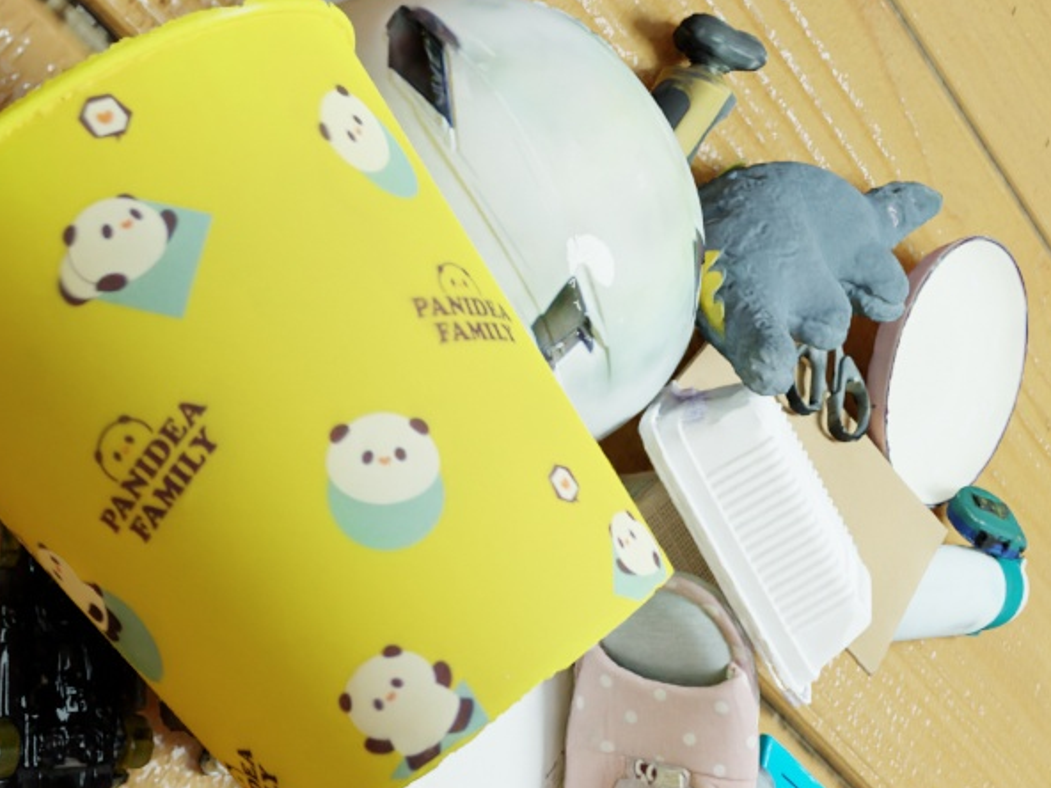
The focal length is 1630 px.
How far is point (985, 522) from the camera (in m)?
1.135
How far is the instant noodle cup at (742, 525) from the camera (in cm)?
88.1
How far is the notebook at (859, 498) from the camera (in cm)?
101.3
